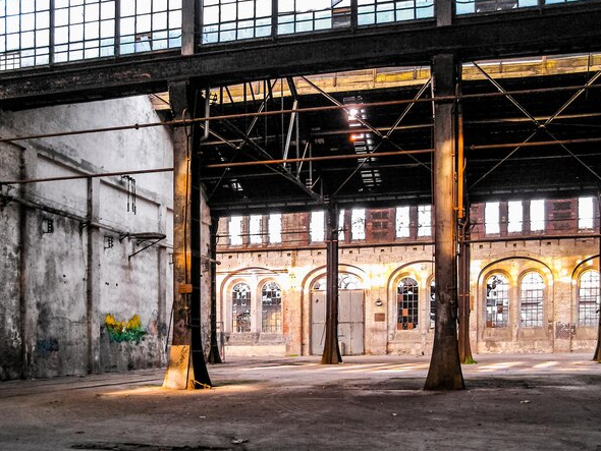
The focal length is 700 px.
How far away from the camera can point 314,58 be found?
11905 mm

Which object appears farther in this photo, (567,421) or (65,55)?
(65,55)

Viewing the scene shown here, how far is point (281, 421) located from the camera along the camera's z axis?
718 cm

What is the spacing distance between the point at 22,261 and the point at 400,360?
1528 cm

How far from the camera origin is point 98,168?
18.4 m

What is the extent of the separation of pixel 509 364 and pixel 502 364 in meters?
0.20

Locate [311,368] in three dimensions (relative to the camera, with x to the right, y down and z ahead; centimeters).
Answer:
(31, 408, 2005)

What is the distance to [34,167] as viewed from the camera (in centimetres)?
1550

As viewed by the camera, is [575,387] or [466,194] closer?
[575,387]

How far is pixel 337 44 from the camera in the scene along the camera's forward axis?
1184 cm

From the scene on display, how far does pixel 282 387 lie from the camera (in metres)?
11.6

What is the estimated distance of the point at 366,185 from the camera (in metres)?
23.6

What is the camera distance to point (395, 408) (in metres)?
8.12

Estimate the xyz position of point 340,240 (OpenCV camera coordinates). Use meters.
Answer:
(2.03, 0.77, 35.41)

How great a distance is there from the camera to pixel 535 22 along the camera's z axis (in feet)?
35.8

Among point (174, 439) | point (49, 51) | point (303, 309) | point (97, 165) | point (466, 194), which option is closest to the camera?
point (174, 439)

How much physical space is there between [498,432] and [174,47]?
9.47 meters

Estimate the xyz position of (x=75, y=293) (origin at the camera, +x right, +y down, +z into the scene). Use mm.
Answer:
(-5462, 1660, 17020)

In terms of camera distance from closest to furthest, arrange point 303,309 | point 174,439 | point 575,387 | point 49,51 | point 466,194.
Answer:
point 174,439, point 575,387, point 49,51, point 466,194, point 303,309

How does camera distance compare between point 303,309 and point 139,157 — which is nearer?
point 139,157

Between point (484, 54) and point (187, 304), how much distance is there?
6283mm

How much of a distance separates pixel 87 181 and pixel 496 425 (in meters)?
13.7

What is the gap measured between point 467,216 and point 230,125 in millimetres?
10477
